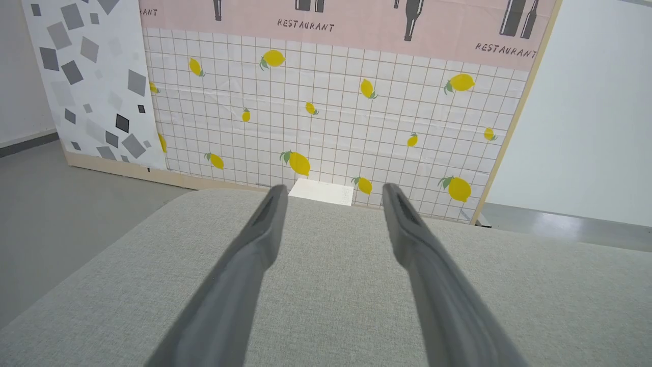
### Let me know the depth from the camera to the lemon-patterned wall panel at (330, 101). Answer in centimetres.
83.7 centimetres.

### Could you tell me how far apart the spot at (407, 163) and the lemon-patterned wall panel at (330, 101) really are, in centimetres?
34.8 centimetres.

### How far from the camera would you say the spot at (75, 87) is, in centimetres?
95.7 centimetres.

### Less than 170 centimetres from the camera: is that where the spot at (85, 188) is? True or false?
True.

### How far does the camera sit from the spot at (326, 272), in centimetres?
28.5 centimetres.

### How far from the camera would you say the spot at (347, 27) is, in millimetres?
738 millimetres.

